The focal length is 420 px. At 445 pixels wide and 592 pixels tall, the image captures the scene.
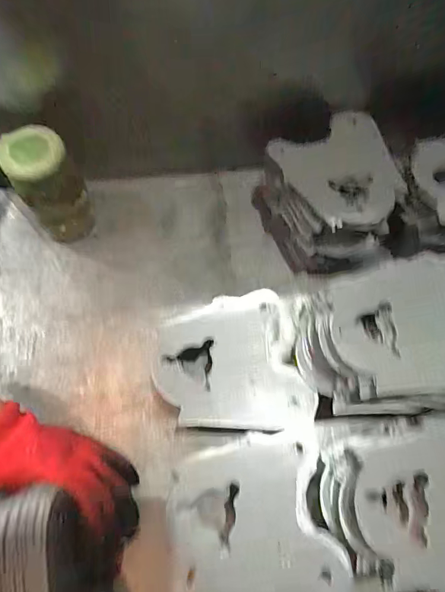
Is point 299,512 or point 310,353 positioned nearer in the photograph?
point 299,512

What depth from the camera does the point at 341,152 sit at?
0.458 m

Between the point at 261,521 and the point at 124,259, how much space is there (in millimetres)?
313

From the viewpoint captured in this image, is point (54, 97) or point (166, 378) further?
point (54, 97)

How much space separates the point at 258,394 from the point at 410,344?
0.146 m

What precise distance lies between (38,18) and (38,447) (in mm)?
381

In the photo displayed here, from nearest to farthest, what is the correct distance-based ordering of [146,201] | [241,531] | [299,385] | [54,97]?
[241,531], [299,385], [54,97], [146,201]

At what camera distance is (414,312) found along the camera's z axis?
1.275 feet

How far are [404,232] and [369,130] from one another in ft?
0.405

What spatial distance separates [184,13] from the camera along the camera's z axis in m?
0.418

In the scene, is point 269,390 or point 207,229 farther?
point 207,229

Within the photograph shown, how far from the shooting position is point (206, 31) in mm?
450

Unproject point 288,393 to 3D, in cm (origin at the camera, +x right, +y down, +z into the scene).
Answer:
(6.2, 9.2, 39.4)

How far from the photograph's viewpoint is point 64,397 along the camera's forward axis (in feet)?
1.473

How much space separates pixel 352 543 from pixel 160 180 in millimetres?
458

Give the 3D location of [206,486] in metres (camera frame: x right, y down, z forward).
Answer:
(-0.014, 0.169, 0.372)

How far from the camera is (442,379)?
0.365 metres

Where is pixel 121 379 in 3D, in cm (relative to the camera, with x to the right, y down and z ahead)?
(-10.9, 9.0, 45.3)

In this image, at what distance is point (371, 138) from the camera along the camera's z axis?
0.461 meters

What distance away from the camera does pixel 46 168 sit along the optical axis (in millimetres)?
422

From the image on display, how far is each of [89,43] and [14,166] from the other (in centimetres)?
14.7

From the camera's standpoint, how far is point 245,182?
1.830 ft

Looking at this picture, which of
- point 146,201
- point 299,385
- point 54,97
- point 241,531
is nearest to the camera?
point 241,531
